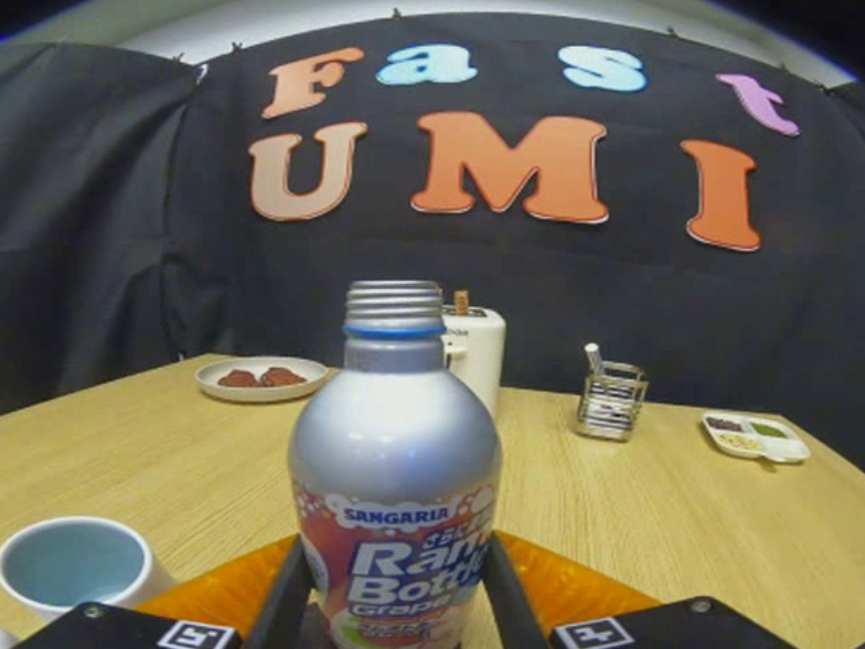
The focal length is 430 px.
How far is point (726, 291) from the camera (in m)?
0.623
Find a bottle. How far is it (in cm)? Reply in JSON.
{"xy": [394, 440], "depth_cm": 11.1}
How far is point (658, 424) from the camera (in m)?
0.591
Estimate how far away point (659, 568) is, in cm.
25.7
